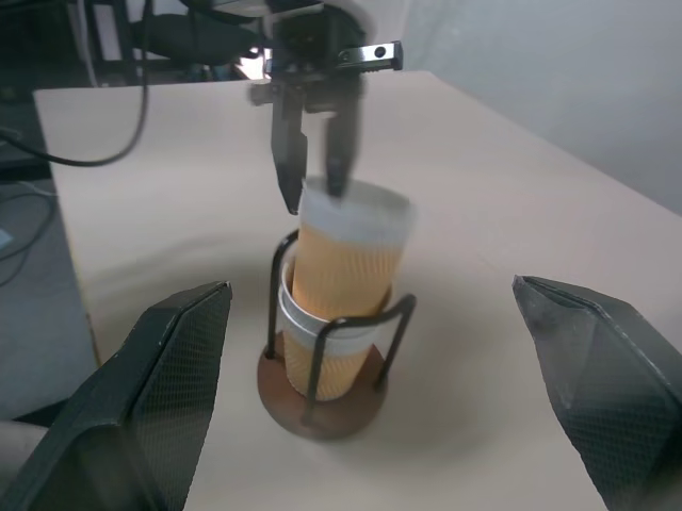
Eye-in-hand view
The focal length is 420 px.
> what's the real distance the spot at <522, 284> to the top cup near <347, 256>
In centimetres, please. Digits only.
14.3
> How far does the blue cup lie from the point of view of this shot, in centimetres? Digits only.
No blue cup in view.
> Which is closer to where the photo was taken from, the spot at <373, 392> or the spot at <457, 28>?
spot at <373, 392>
